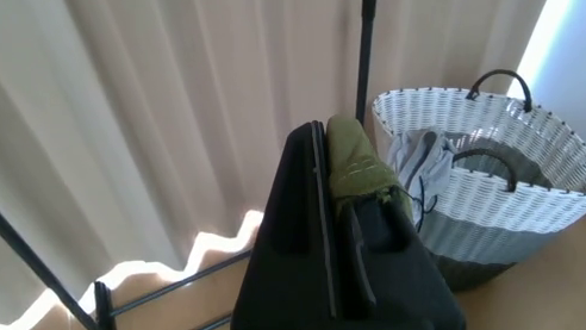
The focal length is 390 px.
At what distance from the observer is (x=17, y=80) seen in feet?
2.438

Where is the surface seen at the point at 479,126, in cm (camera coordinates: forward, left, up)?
(107.6, -51.7, 10.6)

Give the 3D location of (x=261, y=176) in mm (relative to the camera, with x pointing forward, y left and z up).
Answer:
(1169, 94, -35)

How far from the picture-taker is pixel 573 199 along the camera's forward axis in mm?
780

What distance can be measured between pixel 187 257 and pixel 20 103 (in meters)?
0.625

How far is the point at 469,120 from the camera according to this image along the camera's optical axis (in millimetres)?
1070

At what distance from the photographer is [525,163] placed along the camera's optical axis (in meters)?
1.041

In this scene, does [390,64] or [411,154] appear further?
[390,64]

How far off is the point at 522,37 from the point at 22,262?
1.646 meters

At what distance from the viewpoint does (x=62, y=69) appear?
0.658 m

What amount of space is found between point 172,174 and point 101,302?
45.0cm

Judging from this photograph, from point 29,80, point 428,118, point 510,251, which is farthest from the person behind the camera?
point 428,118

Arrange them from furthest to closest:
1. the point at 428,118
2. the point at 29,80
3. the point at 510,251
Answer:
the point at 428,118 → the point at 510,251 → the point at 29,80

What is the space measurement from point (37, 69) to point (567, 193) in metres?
1.063

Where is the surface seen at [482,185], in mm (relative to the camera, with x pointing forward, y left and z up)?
(814, -397, -42)

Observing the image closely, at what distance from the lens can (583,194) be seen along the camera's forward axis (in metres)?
0.772

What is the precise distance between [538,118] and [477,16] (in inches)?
14.23

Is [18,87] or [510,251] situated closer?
[18,87]

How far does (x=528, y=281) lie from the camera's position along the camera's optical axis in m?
1.127

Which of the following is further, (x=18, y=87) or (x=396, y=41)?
(x=396, y=41)

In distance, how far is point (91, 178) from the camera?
95.3 cm

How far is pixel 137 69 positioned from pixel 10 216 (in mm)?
435

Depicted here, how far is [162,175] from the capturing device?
3.321ft
